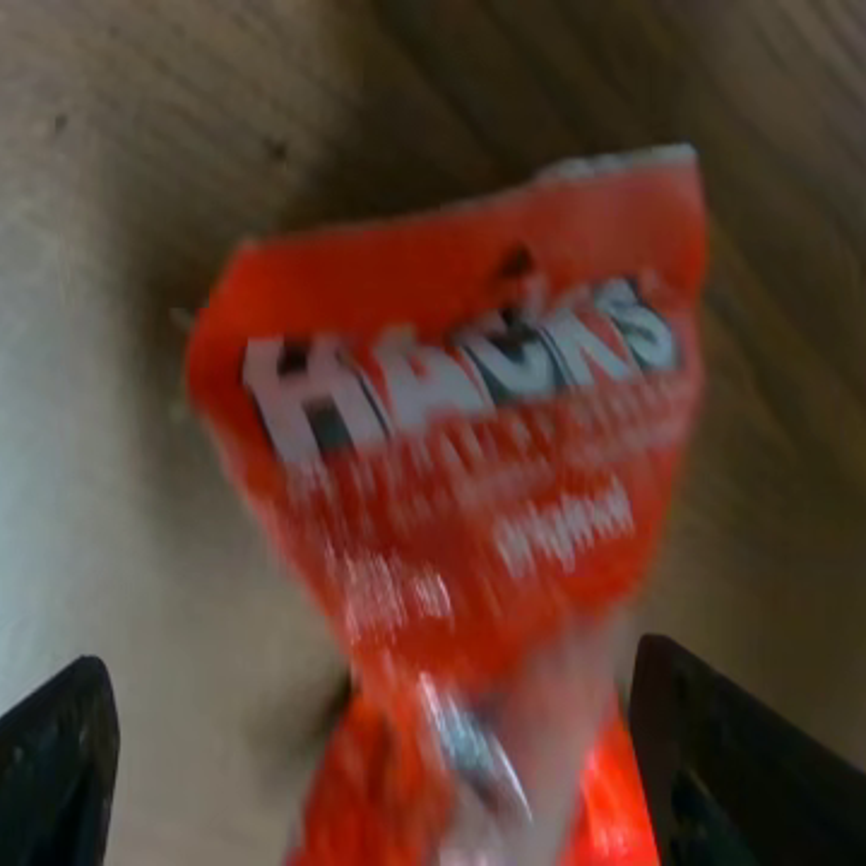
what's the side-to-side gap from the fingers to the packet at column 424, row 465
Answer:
right 10 mm
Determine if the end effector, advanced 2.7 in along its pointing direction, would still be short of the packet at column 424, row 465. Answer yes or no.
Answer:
no
